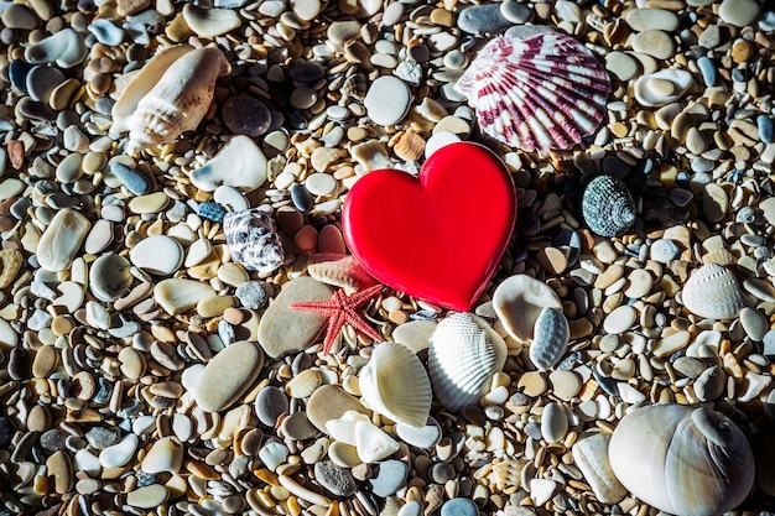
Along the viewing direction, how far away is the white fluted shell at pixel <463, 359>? ~44 centimetres
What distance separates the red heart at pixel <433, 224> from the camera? ~44 centimetres
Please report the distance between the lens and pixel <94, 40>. ~48 centimetres
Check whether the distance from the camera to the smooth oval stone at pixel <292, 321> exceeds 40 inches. No
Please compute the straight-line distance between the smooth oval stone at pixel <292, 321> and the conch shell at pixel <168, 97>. ~10 centimetres
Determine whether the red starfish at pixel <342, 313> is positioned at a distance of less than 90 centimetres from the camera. Yes
